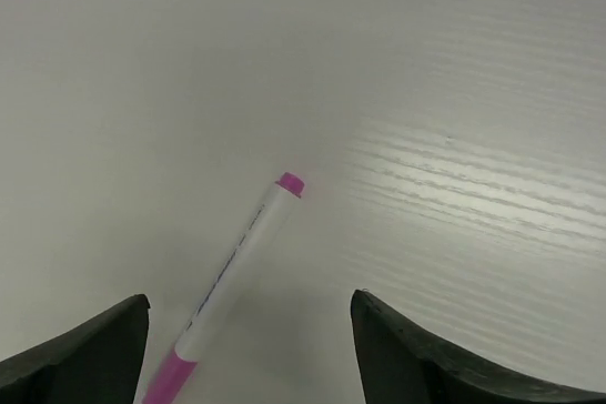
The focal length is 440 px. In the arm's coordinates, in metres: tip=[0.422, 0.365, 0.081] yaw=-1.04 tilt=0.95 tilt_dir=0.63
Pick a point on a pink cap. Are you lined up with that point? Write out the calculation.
Pink cap: at (175, 370)
Going straight down, the gripper lands at: (266, 297)
Gap right in the image ≈ -0.039 m
Gap up in the image ≈ -0.031 m
Image right, in the arm's axes = (cos(yaw), sin(yaw)) = (cos(-1.04), sin(-1.04)) = (0.506, -0.862)
Image up, in the arm's axes = (-sin(yaw), cos(yaw)) = (0.862, 0.506)
Move = gap right × image right + gap up × image up = -0.039 × (0.506, -0.862) + (-0.031) × (0.862, 0.506) = (-0.046, 0.018) m
Goal = tip + move = (0.422, 0.365) + (-0.046, 0.018) = (0.376, 0.383) m
Distance to move = √((-0.046)² + 0.018²) = 0.049 m
Lined up (within 0.02 m)? 0.049 ≥ 0.02, so no
